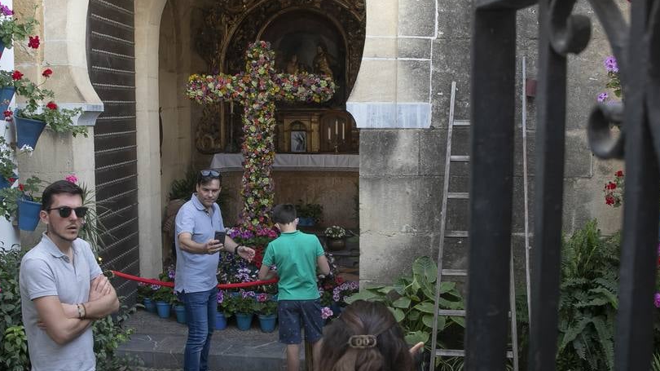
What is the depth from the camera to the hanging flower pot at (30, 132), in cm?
591.8
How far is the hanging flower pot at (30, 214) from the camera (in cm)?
577.7
